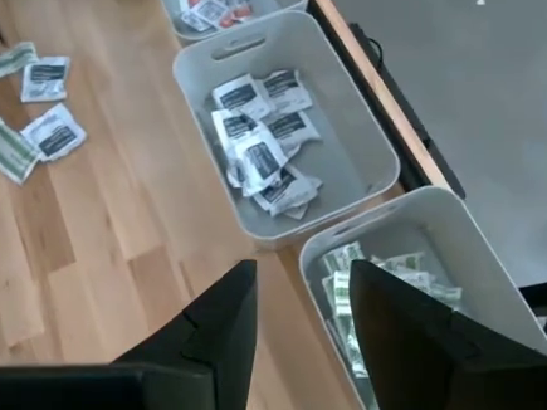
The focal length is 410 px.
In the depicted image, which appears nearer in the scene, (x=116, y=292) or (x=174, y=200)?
(x=116, y=292)

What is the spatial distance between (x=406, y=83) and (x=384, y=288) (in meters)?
1.453

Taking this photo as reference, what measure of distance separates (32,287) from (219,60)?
27.8 cm

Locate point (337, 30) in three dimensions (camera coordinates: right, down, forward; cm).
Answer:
(7.1, -19.3, 45.2)

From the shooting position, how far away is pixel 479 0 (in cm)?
151.6

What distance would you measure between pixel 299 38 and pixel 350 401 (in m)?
0.336

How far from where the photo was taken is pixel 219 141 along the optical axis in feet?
1.321

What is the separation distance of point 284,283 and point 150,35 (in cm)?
32.0

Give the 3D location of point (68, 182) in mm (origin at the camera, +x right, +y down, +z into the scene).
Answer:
(-208, -22, 410)

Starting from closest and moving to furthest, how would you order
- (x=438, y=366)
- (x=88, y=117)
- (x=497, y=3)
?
(x=438, y=366)
(x=88, y=117)
(x=497, y=3)

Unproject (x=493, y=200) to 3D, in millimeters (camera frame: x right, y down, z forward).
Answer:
(686, -14, 1273)

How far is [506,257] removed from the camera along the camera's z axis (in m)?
1.216

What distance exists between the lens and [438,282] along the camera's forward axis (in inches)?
14.43

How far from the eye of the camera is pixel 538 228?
1.246 m

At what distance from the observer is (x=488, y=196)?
50.21 inches

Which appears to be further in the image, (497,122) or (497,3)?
(497,3)

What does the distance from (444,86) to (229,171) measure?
4.093ft

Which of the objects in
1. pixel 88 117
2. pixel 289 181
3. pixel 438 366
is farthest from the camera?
pixel 88 117

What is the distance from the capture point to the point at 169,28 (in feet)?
1.539

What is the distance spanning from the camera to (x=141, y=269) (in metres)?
0.383

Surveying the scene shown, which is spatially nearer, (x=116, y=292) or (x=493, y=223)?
(x=116, y=292)

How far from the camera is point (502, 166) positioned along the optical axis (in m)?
1.308

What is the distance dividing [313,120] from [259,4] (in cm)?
16.3
